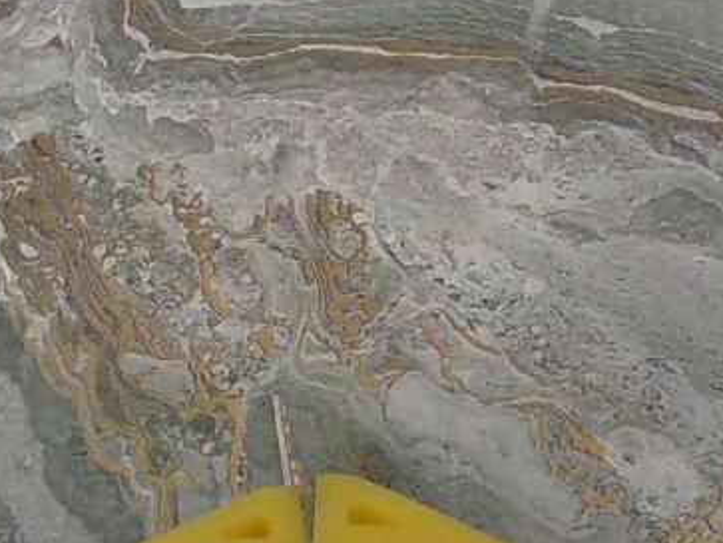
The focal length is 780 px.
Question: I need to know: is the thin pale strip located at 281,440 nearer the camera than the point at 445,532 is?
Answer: No

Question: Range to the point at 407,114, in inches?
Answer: 6.4 in

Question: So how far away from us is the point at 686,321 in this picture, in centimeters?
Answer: 14.9 cm

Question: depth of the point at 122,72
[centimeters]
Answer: 17.1 cm

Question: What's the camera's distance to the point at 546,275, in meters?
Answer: 0.153 m

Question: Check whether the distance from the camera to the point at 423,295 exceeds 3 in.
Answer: Yes

